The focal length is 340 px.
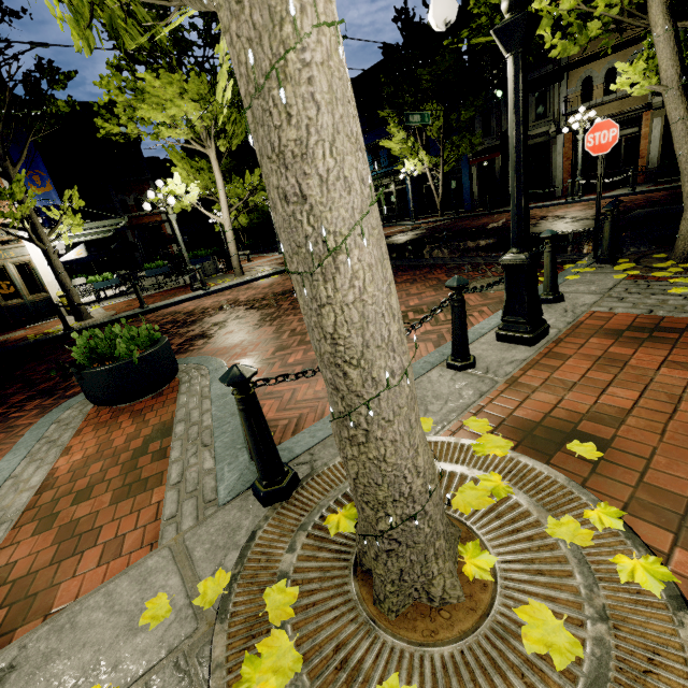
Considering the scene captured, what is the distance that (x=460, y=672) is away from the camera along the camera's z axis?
3.88 feet

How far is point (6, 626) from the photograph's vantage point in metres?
1.73

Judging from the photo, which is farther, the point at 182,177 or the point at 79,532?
the point at 182,177

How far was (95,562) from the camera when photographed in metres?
1.98

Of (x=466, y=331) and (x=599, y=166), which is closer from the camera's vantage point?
(x=466, y=331)

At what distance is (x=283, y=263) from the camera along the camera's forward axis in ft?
49.9

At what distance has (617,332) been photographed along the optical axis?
3.28 meters

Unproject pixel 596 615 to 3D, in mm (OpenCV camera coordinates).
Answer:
(919, 989, 1254)

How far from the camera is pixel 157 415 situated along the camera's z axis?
3.60 metres

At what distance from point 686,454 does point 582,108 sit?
61.0ft

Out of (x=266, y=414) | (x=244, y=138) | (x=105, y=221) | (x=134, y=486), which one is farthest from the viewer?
(x=105, y=221)

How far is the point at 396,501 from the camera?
4.05 ft

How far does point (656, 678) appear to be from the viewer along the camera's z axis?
107 cm

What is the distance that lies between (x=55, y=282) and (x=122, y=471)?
13.8 m

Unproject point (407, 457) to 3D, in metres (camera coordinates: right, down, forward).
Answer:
(0.22, 0.39, 1.19)

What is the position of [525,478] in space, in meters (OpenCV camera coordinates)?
(0.99, 0.74, 1.88)

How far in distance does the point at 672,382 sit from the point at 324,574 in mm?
2694

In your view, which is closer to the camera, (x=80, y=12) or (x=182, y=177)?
(x=80, y=12)

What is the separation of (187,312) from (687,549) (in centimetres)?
1012

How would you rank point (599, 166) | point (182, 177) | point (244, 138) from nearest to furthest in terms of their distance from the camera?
point (599, 166), point (182, 177), point (244, 138)

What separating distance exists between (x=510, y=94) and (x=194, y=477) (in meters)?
3.86

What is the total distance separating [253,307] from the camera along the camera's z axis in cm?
831

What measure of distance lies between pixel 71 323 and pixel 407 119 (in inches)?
585
